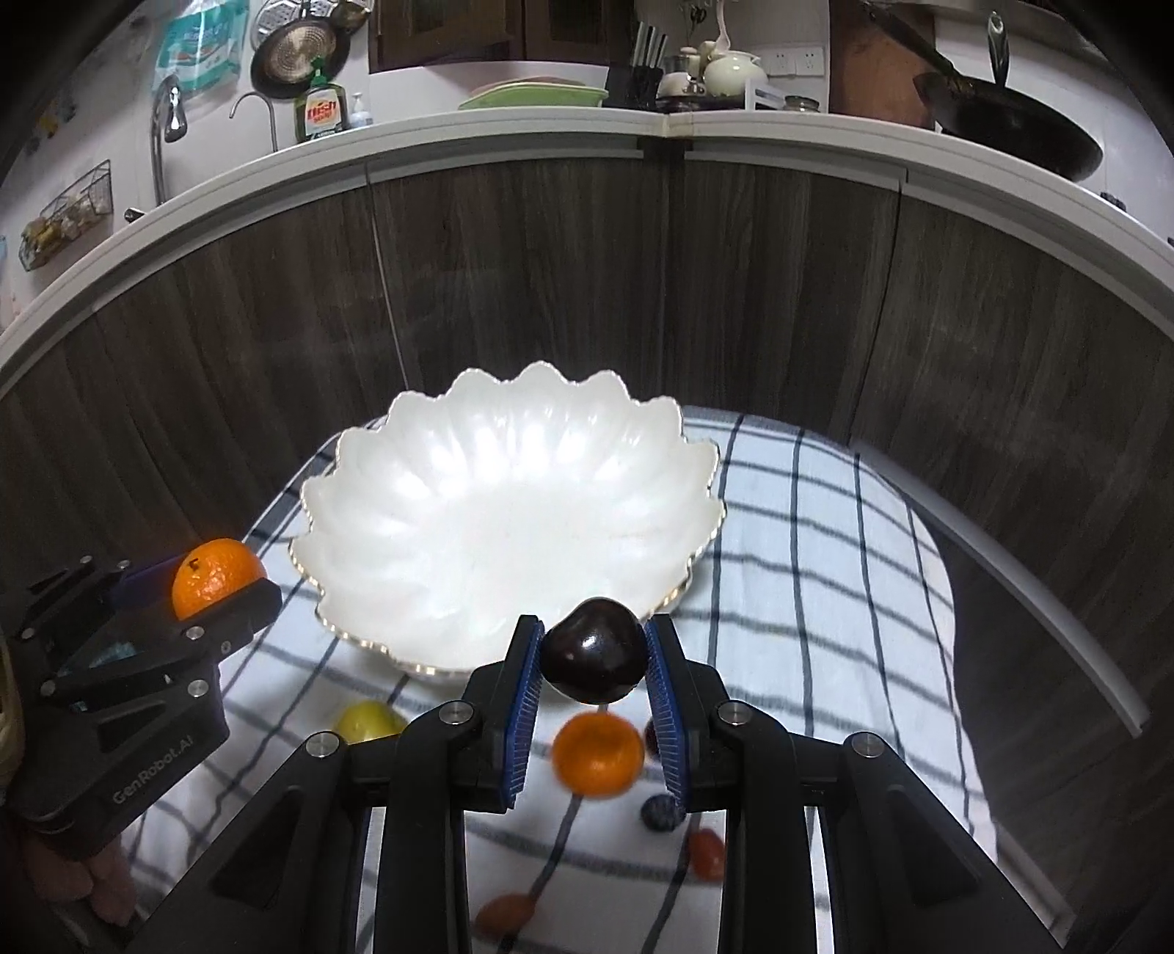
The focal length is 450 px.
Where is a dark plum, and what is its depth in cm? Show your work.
Location: (593, 650)
Edges: (556, 689), (637, 619)
Apparent size = √((637 - 556)² + (689 - 619)²) = 107 px
True size ≈ 2.7 cm
Distance = focal length × true size / apparent size = 450 × 2.7 / 107 = 11.4 cm
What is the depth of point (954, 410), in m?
0.36
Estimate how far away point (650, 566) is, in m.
0.28
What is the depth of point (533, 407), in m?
0.38
